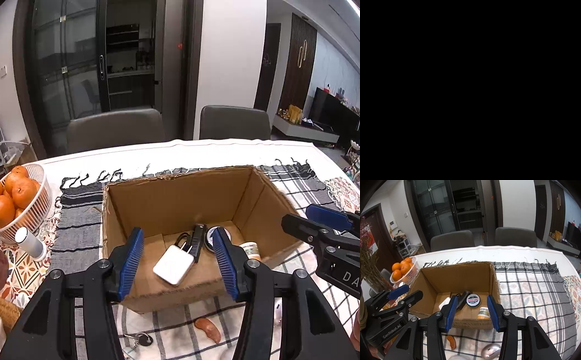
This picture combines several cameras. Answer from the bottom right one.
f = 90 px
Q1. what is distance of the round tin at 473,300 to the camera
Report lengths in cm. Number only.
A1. 27.5

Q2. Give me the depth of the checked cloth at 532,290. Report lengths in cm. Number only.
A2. 28.5

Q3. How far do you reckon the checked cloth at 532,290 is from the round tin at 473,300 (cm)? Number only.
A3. 24.9

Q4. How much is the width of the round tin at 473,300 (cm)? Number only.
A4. 4.7

